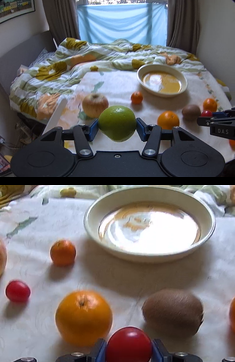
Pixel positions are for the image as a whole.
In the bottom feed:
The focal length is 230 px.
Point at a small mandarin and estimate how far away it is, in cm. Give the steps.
Pixel: (63, 252)
Edge pixels: (63, 239), (63, 267)
Size in the image = 267 - 239 = 28 px
True size ≈ 3.7 cm
Distance = focal length * true size / size in the image = 230 * 3.7 / 28 = 30.4 cm
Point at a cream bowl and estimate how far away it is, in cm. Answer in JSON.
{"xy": [204, 214], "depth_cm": 33.3}
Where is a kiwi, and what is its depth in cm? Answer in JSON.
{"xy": [172, 312], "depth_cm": 21.3}
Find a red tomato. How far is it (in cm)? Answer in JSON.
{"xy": [129, 351], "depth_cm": 12.6}
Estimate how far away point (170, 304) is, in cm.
21.8
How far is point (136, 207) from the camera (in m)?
0.387
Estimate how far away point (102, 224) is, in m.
0.353
